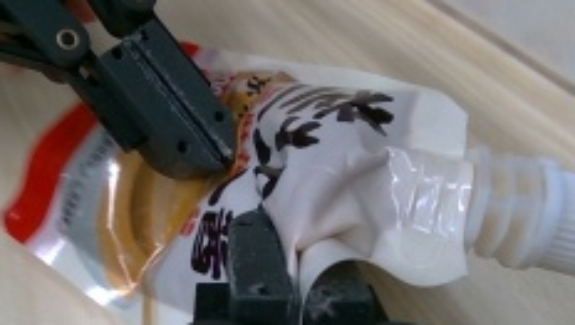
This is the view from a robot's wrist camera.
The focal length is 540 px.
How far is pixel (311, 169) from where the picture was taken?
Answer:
9.1 centimeters
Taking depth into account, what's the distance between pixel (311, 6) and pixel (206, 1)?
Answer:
4.5 centimeters
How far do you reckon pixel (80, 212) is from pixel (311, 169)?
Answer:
9.3 centimeters
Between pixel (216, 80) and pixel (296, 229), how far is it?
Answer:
8.2 centimeters
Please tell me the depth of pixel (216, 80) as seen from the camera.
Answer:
15.7 centimeters
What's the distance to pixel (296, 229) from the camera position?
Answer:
8.6 centimeters
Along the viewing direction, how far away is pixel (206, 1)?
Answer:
22.6 centimeters
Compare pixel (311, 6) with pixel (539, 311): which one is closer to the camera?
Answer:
pixel (539, 311)
